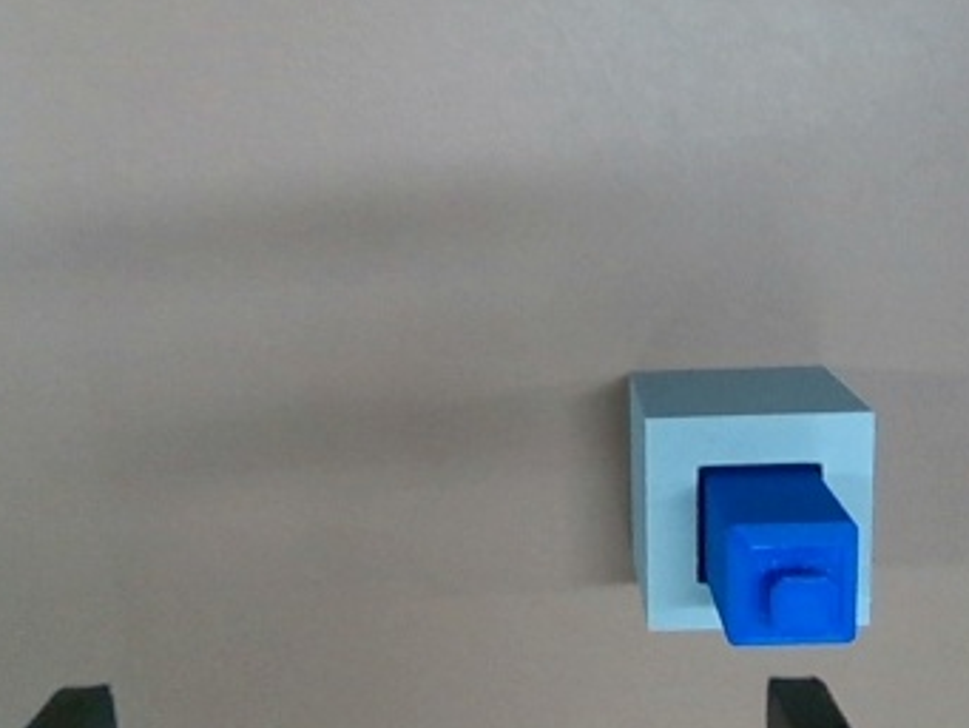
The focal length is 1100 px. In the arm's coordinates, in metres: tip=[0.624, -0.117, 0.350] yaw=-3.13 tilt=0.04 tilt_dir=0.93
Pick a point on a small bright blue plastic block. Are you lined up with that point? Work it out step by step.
Small bright blue plastic block: pixel (777, 550)
Where the gripper would land: (523, 288)
Error right in the picture ≈ 0.090 m
Error up in the picture ≈ -0.072 m
Picture right, in the arm's axes = (cos(yaw), sin(yaw)) = (cos(-3.13), sin(-3.13)) = (-1.000, -0.012)
Picture up, in the arm's axes = (-sin(yaw), cos(yaw)) = (0.012, -1.000)
Move = error right × picture right + error up × picture up = 0.090 × (-1.000, -0.012) + (-0.072) × (0.012, -1.000) = (-0.091, 0.071) m
Target = tip + move = (0.624, -0.117) + (-0.091, 0.071) = (0.533, -0.046) m
Length of the move = √((-0.091)² + 0.071²) = 0.115 m
Lined up (within 0.02 m)? 0.115 ≥ 0.02, so no
